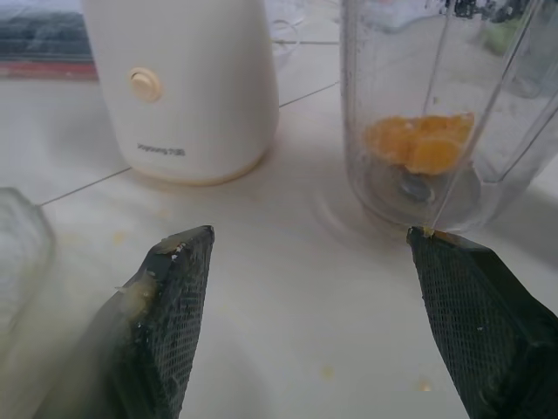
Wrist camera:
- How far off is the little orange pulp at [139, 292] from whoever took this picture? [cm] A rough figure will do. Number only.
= 6
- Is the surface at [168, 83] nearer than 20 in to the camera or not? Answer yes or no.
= Yes
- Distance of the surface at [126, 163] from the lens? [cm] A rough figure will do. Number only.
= 29
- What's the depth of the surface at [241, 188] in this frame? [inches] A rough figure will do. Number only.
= 10
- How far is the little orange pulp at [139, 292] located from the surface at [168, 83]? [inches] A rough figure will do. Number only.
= 7
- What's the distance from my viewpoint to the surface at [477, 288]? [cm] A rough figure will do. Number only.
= 7
